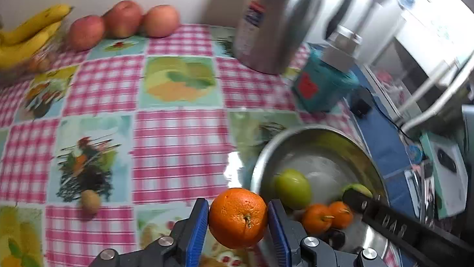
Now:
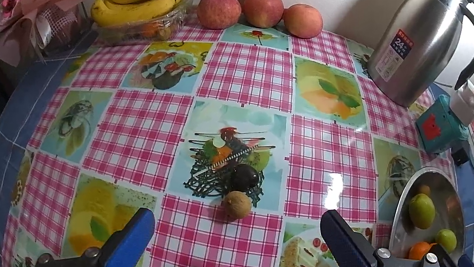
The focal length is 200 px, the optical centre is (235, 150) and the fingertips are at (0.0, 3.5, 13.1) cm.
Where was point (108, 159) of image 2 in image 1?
[10, 187]
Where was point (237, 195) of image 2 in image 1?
[86, 193]
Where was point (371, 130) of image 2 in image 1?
[226, 105]
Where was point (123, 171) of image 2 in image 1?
[19, 194]
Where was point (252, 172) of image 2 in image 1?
[96, 171]
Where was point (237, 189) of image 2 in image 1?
[87, 188]
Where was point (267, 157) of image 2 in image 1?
[113, 156]
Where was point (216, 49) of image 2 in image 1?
[80, 69]
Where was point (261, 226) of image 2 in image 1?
[116, 217]
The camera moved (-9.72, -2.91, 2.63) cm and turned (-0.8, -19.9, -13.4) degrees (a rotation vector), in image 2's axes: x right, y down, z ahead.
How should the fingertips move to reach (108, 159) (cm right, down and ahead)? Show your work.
Same point in image 1: (10, 187)
Lens distortion: too large to triangulate
Depth ≈ 20.6 cm
Right of the camera ≈ -15.4 cm
Down from the camera ≈ 1.0 cm
Offset = (right, down, depth) − fingertips = (-15.4, 1.0, 20.6) − (0.0, 3.5, 13.1) = (-15.4, -2.5, 7.5) cm
Between the fingers? no
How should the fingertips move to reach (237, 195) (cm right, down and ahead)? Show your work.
Same point in image 1: (86, 193)
Lens distortion: too large to triangulate
Depth ≈ 17.7 cm
Right of the camera = (x − centre x) × depth / focal length = (237 − 235) × 17.7 / 200 = 0.2 cm
Down from the camera = (y − centre y) × depth / focal length = (195 − 150) × 17.7 / 200 = 4.0 cm
Offset = (right, down, depth) − fingertips = (0.2, 4.0, 17.7) − (0.0, 3.5, 13.1) = (0.2, 0.5, 4.6) cm
Between the fingers? no
